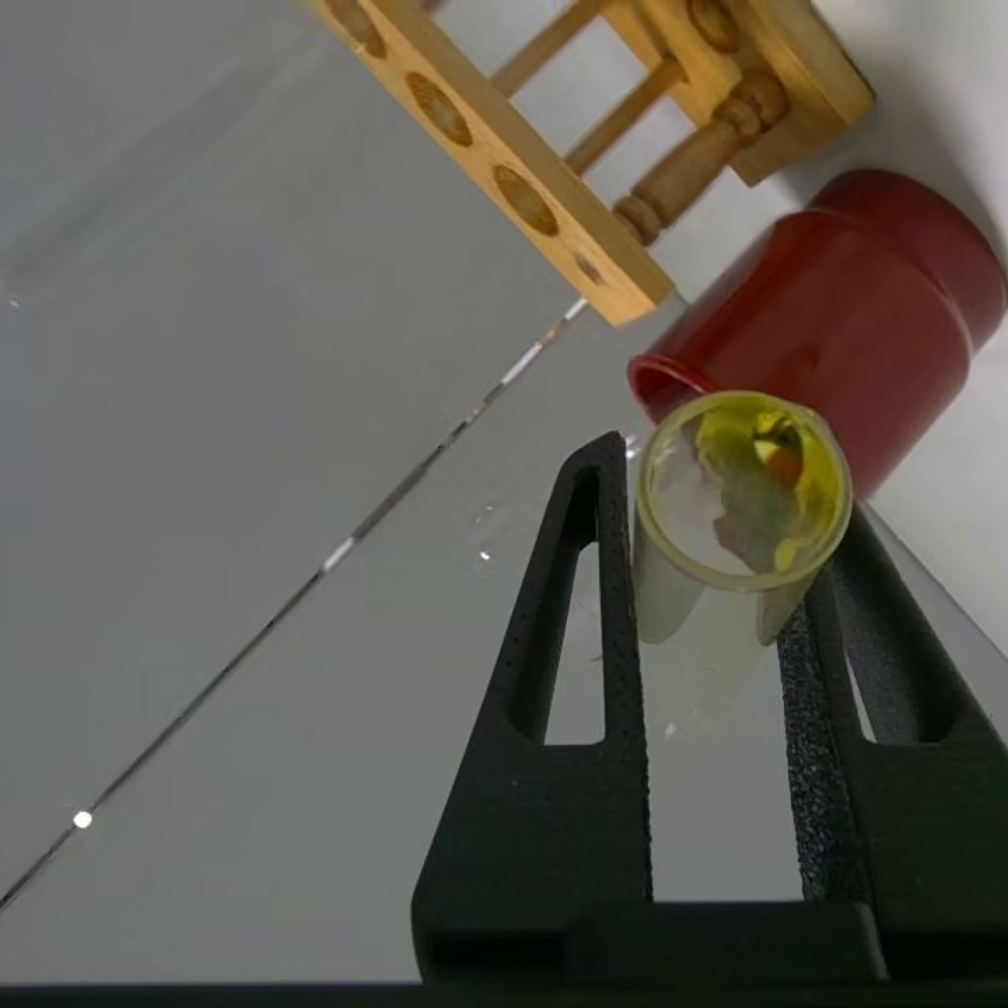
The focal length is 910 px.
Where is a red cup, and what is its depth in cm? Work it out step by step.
Location: (846, 317)
Edges: (745, 252), (921, 434)
Size in pixels = √((921 − 745)² + (434 − 252)²) = 253 px
Real size ≈ 7.3 cm
Depth = focal length × real size / size in pixels = 910 × 7.3 / 253 = 26.3 cm
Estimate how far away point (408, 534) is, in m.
0.432
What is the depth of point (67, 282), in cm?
38.2
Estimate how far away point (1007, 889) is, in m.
0.068
